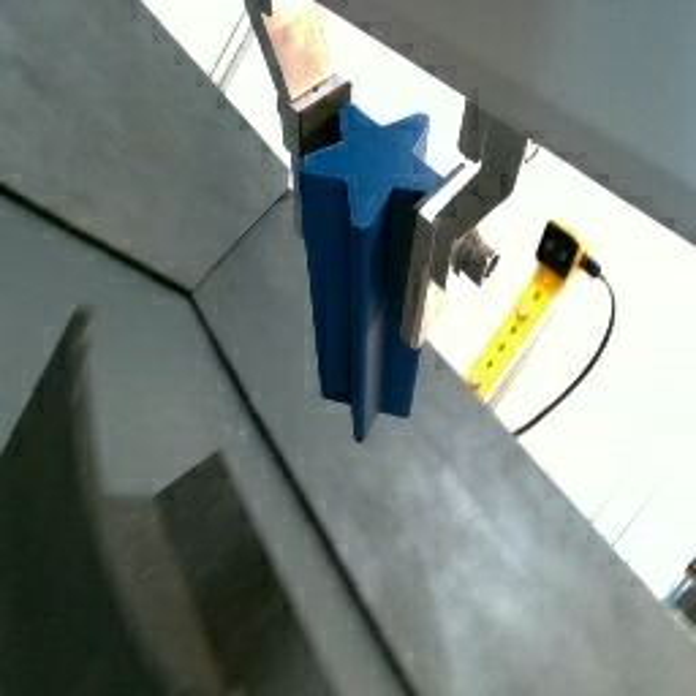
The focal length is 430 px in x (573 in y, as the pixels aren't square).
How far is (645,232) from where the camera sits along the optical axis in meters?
0.485

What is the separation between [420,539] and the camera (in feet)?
1.119

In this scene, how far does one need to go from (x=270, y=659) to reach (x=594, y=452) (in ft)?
1.349

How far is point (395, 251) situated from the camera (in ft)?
0.412

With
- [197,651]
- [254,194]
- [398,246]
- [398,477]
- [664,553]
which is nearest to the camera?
[398,246]

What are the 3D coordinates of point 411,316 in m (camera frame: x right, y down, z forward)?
(0.020, -0.007, 0.118)

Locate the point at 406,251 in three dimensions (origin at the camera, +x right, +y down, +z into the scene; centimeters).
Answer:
(1.9, -2.2, 12.5)

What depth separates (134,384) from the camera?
300mm

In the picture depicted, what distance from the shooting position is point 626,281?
1.585 ft

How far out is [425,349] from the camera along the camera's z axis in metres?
0.469

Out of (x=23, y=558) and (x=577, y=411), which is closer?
(x=23, y=558)

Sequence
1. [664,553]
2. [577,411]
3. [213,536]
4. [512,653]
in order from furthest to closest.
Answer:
[577,411], [664,553], [512,653], [213,536]

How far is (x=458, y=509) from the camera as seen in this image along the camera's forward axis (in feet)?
1.177

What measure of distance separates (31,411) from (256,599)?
0.113 m

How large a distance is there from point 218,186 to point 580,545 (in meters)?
0.475

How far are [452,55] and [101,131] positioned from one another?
16.69 inches

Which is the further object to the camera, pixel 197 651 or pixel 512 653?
pixel 512 653

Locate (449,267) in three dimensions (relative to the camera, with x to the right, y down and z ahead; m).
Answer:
(0.028, -0.016, 0.109)

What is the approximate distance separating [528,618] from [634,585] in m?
0.097

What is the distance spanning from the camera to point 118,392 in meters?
0.280

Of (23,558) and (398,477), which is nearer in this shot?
(23,558)

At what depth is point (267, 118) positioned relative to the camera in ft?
2.681

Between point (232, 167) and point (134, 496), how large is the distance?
0.389 m
